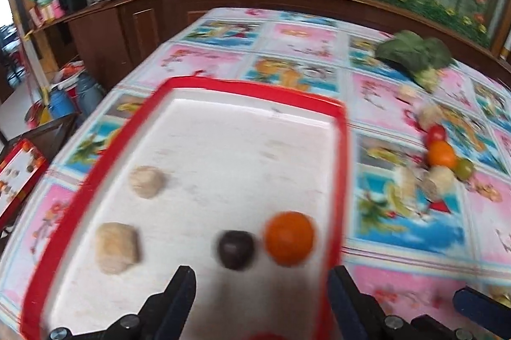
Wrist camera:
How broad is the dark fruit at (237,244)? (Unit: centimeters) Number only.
2.4
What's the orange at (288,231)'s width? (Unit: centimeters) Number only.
3.2
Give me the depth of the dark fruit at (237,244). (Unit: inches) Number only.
6.2
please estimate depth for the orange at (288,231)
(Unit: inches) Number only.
6.2
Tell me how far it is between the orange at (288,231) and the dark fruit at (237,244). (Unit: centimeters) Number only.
3.3
